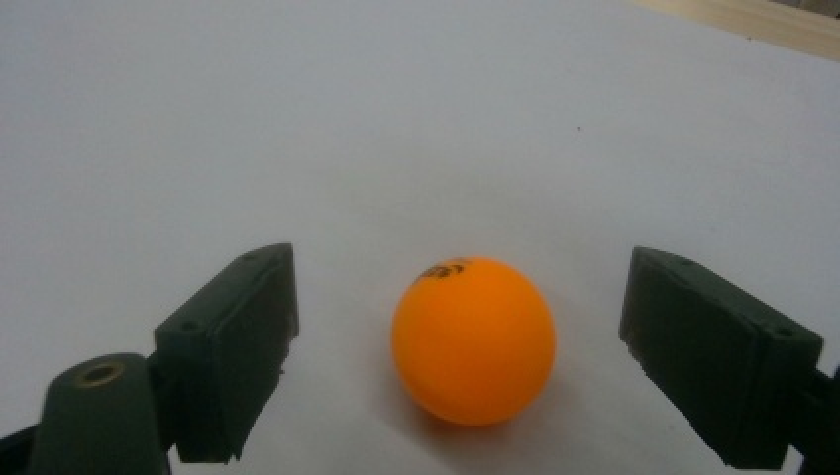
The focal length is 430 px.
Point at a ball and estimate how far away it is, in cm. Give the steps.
Pixel: (472, 337)
Endpoints: (473, 258), (473, 426)
Apparent size = 426 - 258 = 168 px
Real size ~ 4.0 cm
Depth = focal length * real size / apparent size = 430 * 4.0 / 168 = 10.2 cm
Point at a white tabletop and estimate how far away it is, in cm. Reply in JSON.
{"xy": [300, 119], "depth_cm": 18.8}
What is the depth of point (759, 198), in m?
0.166
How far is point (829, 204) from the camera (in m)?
0.165
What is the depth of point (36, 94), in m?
0.195
